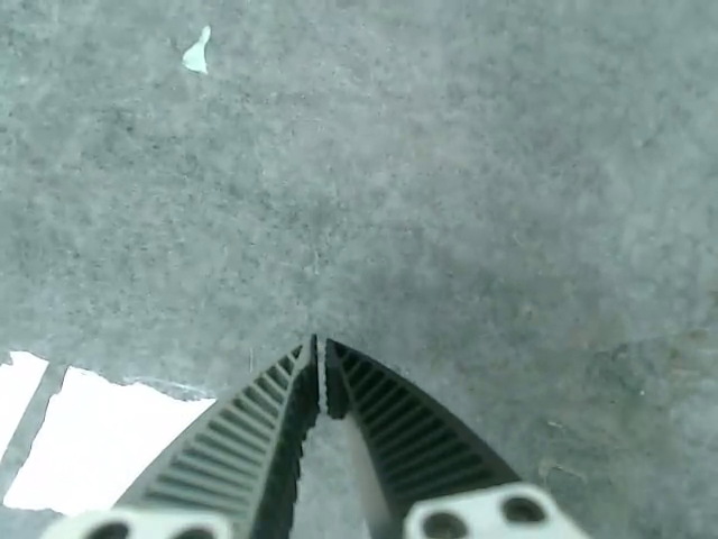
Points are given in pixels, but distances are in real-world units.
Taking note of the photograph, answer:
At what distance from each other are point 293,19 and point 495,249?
4.09 inches

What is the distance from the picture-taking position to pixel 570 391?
0.175 meters

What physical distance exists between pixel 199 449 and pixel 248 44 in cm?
13.5

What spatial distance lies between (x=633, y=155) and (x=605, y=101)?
21 millimetres

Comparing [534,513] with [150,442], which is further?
[150,442]

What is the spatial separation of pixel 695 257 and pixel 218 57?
0.179 m

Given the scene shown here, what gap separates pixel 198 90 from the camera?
0.553 feet

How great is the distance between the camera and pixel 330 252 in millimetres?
170

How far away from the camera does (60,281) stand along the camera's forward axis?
163mm

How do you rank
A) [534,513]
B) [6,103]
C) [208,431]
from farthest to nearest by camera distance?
1. [6,103]
2. [208,431]
3. [534,513]

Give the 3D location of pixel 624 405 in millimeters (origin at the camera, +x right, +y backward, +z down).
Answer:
(92, -176, 47)

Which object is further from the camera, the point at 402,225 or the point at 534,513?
the point at 402,225

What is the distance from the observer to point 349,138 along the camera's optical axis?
0.172 meters

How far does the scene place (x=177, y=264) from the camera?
0.166 metres

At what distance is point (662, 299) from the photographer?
0.179 metres

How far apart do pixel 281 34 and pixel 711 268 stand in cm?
17.1

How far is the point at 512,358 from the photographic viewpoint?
0.570 feet

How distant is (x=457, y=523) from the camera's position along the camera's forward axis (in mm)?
72

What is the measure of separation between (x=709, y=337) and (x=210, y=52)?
0.199m

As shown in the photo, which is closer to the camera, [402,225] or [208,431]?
[208,431]

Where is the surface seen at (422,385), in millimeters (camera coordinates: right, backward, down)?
(22, -171, 39)

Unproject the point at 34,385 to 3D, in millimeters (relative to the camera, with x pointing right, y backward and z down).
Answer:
(-103, -161, 36)

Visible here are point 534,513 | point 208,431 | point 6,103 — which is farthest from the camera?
point 6,103
